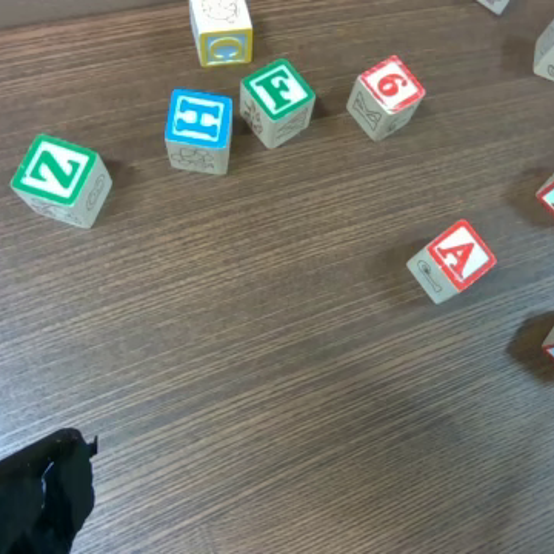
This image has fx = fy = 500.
**Question:** How far does the camera sit from the red-faced cube at (x=454, y=259) (centimetres)? Reply in plain English.
**Answer:** Its depth is about 25.5 centimeters.

**Question:** How much left-right adjustment before the fingers are lined up with the red-faced cube at (x=454, y=259) (centimetres)? Reply in plain English.
**Answer:** Just about 5.9 centimeters right.

